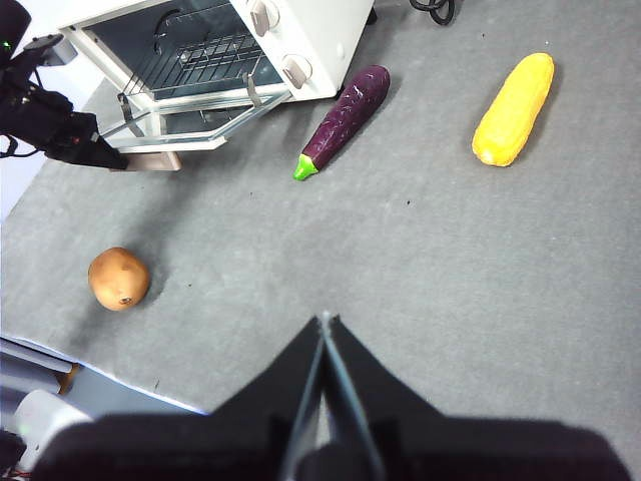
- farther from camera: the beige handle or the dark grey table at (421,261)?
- The beige handle
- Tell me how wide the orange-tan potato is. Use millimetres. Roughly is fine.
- About 77 mm
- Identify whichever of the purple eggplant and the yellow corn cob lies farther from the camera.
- The purple eggplant
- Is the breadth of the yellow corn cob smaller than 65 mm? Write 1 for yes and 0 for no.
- 1
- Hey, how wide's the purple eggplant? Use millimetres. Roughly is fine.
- About 40 mm
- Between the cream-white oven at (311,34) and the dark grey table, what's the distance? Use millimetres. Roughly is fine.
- About 276 mm
